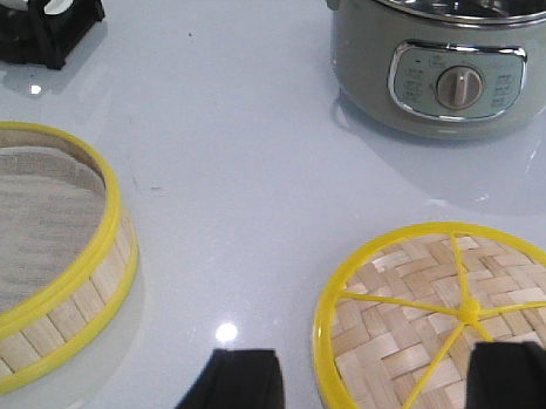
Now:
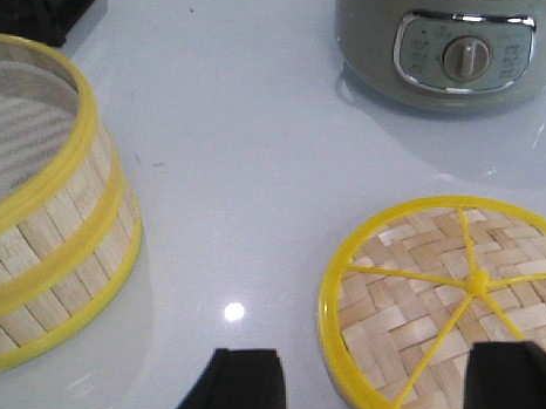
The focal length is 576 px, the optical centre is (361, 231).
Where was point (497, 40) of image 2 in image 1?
[489, 70]
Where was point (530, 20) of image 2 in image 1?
[521, 51]
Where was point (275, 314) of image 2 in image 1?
[269, 340]
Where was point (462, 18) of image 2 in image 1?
[455, 48]
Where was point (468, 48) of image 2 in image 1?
[461, 77]
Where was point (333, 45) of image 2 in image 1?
[329, 70]
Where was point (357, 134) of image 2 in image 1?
[352, 159]
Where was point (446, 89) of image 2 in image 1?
[440, 117]
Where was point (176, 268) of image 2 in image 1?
[171, 293]
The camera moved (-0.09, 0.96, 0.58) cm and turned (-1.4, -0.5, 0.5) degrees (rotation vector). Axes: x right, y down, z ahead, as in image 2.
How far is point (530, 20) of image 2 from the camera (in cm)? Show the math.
In image 1: (521, 51)
Lens distortion: small
Without the rotation = (521, 51) rotated by (1.4, 0.5, -0.5) degrees = (526, 34)
Disparity in y = 34 - 20 = 14 px
Pixels from centre = 34 - 231 = -197 px
Depth = (focal length · move down - pixels from centre · move ahead) / disparity = (576 · 0.96 - (-197) · 0.58) / 14 = (552.96 - (-114.26)) / 14 = 667.22 / 14 = 47.7 cm
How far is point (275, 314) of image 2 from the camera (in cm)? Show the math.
In image 1: (269, 340)
Lens distortion: small
Without the rotation = (269, 340) rotated by (1.4, 0.5, -0.5) degrees = (275, 326)
Disparity in y = 326 - 314 = 12 px
Pixels from centre = 326 - 231 = 95 px
Depth = (focal length · move down - pixels from centre · move ahead) / disparity = (576 · 0.96 - 95 · 0.58) / 12 = (552.96 - 55.1) / 12 = 497.86 / 12 = 41.5 cm
